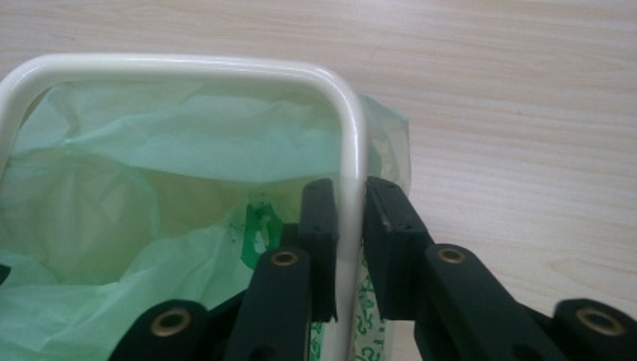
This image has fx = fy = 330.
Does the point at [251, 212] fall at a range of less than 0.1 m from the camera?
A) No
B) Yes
A
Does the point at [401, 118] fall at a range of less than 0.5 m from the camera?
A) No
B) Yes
B
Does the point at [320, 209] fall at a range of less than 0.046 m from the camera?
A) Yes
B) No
B
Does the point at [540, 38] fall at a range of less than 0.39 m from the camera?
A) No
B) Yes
B
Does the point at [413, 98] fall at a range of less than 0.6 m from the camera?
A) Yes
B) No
A
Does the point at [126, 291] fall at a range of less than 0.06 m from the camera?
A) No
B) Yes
A
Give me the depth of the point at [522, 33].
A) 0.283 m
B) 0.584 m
A
